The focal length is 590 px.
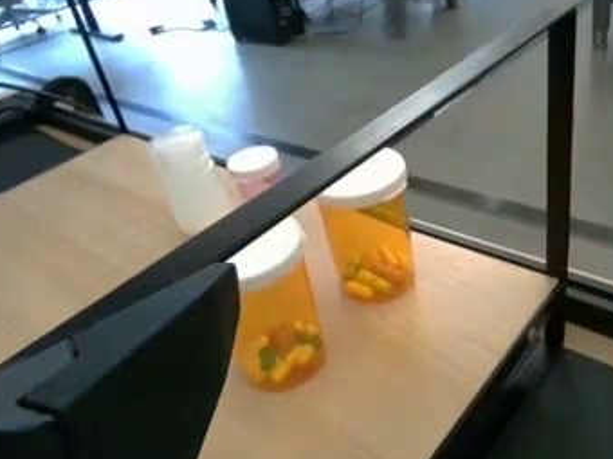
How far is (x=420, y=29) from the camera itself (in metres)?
3.253

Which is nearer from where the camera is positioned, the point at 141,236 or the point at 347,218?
the point at 347,218

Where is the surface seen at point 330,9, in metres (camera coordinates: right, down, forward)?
(0.174, -1.488, 3.899)

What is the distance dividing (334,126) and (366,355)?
224.1 cm

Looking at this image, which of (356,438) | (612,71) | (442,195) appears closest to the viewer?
(356,438)

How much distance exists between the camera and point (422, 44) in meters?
3.087

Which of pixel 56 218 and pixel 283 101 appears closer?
pixel 56 218

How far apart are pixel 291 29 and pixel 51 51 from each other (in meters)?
1.522

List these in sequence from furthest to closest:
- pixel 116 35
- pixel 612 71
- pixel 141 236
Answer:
1. pixel 116 35
2. pixel 612 71
3. pixel 141 236

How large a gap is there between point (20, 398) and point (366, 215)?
0.207 m

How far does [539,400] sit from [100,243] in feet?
0.904

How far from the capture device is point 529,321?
10.24 inches

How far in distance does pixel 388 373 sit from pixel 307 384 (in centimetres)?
3.6

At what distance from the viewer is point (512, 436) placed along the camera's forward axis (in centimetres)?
26.1

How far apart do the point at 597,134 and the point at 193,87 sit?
2.052m

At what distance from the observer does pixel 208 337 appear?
3.81 inches

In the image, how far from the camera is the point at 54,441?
2.53 inches

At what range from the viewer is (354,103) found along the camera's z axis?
2605 mm

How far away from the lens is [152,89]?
128.71 inches

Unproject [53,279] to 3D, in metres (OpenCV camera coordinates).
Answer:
(-0.143, 0.028, 0.365)

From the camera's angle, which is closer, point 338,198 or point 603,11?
point 338,198

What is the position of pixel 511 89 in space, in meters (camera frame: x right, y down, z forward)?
(0.903, -0.621, 2.444)

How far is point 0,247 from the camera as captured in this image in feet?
1.345
